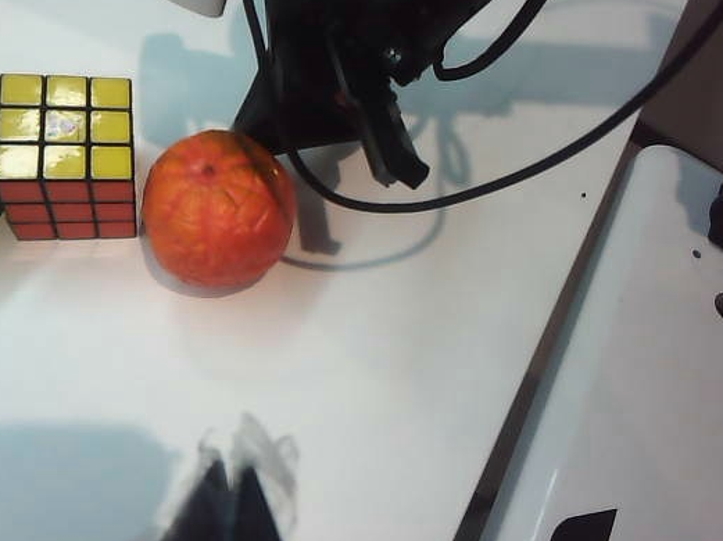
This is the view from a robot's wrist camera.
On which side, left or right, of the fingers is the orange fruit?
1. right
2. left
2. left

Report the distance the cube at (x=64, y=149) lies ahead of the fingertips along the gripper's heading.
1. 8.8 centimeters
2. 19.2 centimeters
2. 19.2 centimeters

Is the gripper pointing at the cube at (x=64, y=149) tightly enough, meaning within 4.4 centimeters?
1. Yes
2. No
2. No

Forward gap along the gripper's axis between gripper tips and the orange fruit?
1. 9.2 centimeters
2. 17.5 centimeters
2. 17.5 centimeters

